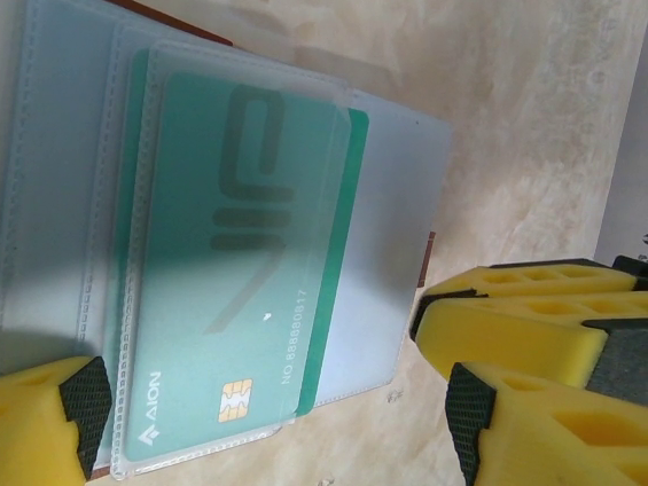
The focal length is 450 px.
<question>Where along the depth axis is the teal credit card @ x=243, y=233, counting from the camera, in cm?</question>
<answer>10.3cm</answer>
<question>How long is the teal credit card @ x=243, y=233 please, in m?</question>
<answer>0.086m</answer>
